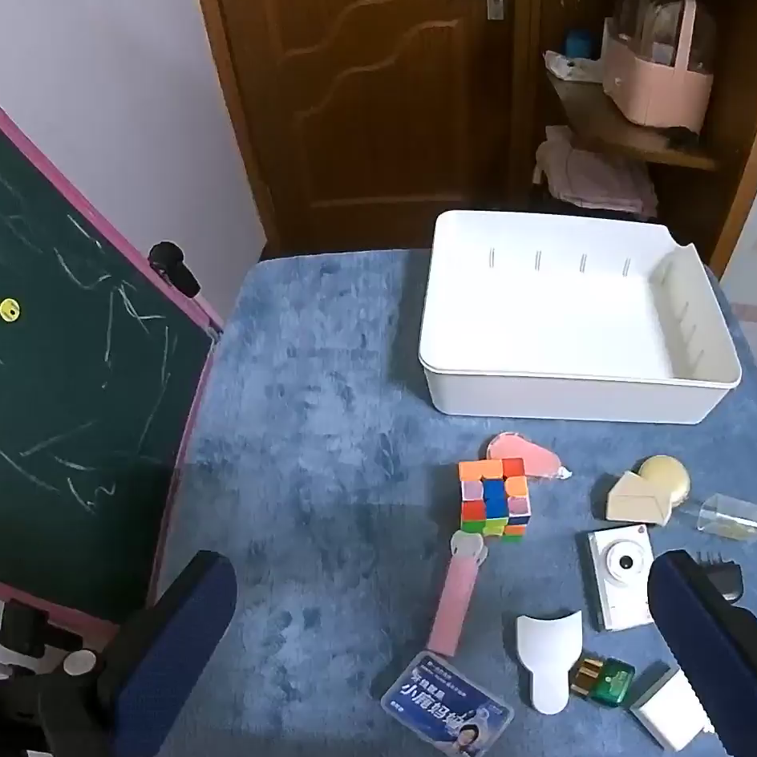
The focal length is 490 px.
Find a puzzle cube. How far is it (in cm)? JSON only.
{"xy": [495, 487], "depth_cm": 39.1}
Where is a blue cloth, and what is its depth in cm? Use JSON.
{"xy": [321, 459], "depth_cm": 47.1}
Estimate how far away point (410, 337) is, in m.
0.55
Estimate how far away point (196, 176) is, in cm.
108.5
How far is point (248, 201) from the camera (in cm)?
141.6
